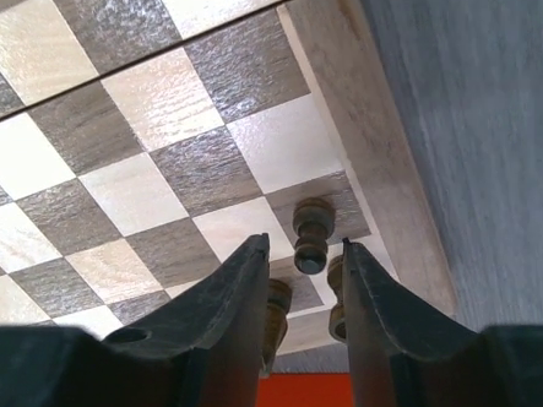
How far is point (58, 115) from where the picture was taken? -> Depth: 165 millimetres.
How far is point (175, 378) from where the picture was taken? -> Depth: 52 millimetres.
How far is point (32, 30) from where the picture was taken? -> Depth: 149 millimetres.
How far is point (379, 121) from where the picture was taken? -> Depth: 150 millimetres.
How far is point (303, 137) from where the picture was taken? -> Depth: 157 millimetres.
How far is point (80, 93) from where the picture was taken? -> Depth: 159 millimetres.
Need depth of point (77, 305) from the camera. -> It's about 222 millimetres away.
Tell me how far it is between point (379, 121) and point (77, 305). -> Straight line: 157 millimetres.
